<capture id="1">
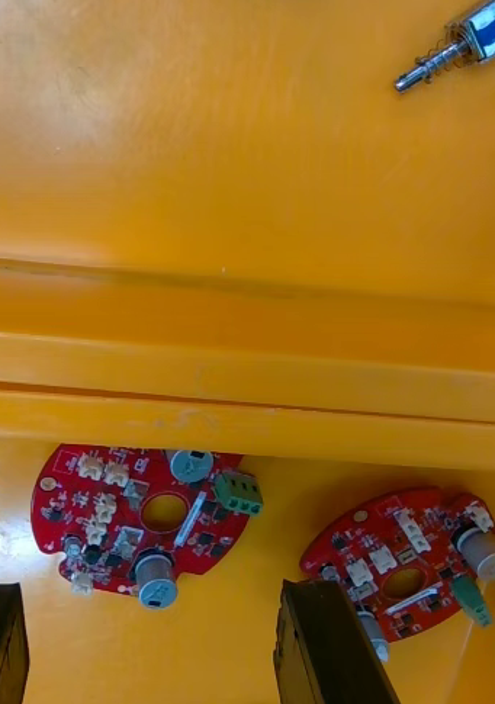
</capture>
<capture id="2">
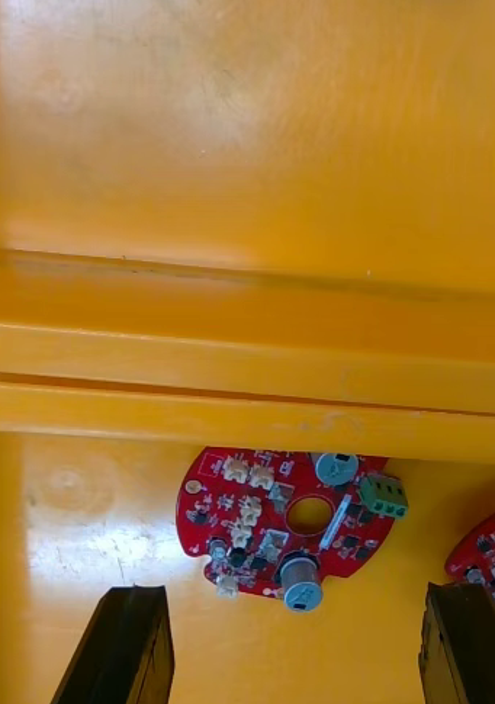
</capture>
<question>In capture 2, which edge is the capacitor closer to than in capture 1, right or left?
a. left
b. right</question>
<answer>b. right</answer>
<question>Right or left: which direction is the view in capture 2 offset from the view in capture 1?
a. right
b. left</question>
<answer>b. left</answer>
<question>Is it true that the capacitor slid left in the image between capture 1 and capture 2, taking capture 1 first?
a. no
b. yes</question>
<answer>a. no</answer>
